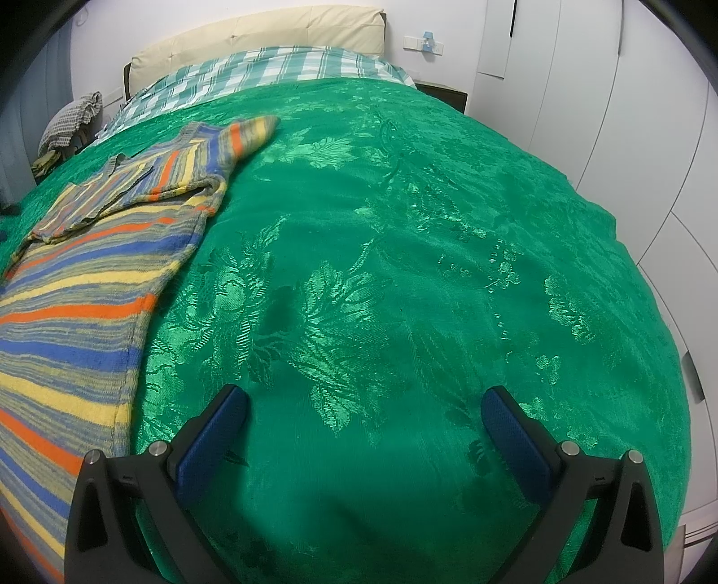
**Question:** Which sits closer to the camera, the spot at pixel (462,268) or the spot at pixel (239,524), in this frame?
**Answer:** The spot at pixel (239,524)

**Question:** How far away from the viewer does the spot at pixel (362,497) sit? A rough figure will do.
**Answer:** 8 cm

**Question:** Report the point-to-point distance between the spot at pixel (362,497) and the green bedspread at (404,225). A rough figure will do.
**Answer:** 14 cm

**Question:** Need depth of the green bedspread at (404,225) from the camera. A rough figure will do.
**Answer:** 15 cm

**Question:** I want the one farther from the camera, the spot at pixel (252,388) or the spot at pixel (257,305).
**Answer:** The spot at pixel (257,305)

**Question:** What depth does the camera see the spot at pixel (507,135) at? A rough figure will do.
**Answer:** 113 cm

